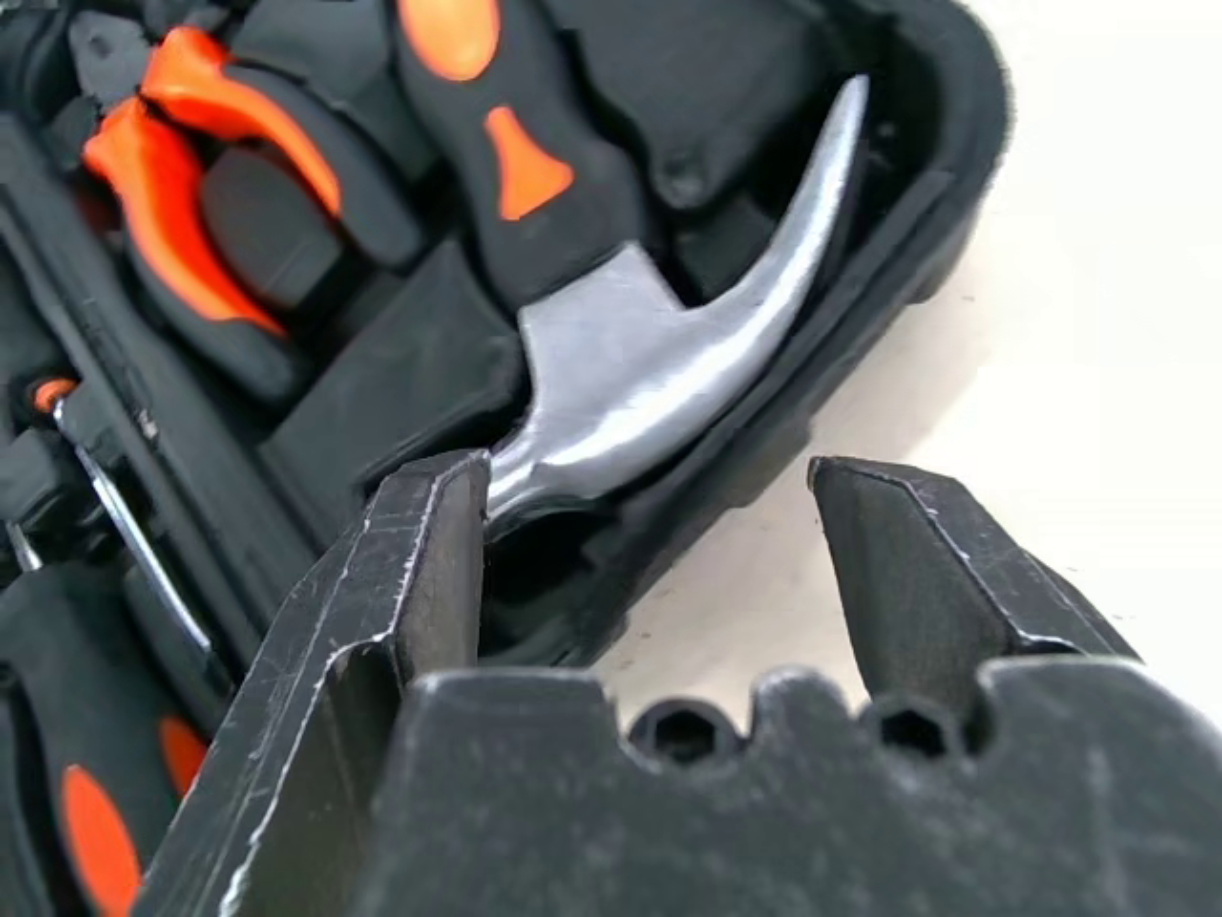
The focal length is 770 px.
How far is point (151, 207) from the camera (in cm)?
16.6
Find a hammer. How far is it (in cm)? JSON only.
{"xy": [634, 371], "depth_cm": 11.5}
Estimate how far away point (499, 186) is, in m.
0.135
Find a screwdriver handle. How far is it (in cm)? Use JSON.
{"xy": [554, 191], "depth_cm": 13.2}
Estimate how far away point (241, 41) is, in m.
0.170
